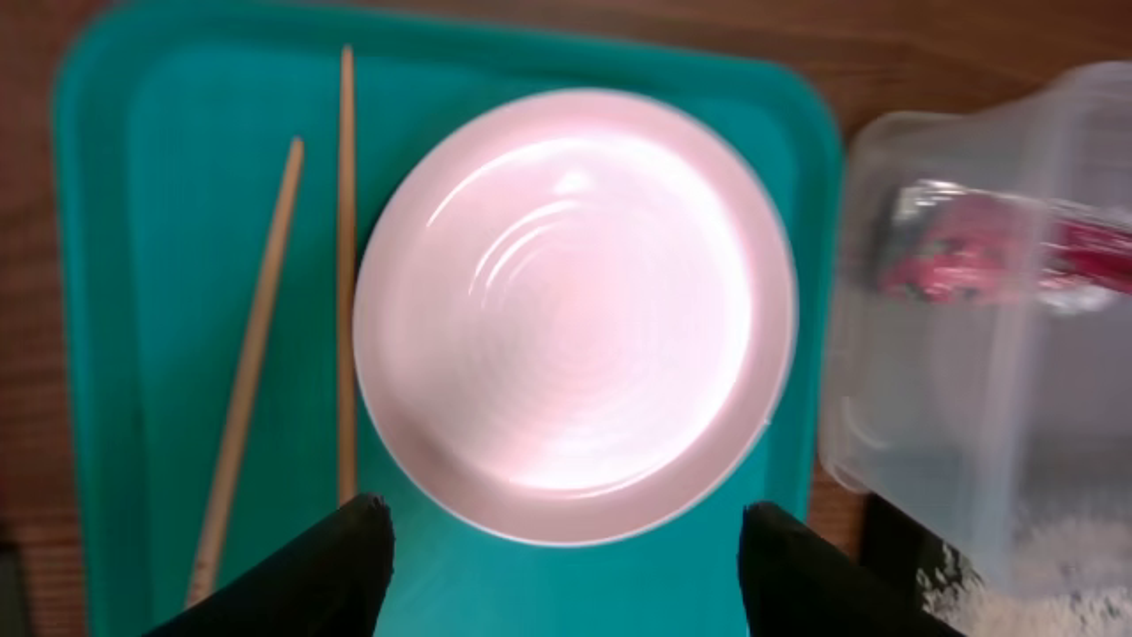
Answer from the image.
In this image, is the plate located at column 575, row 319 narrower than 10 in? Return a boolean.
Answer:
true
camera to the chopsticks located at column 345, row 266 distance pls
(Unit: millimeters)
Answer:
227 mm
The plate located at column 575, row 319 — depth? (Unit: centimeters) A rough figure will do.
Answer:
25 cm
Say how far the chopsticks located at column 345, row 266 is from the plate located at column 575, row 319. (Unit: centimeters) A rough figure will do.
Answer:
10 cm
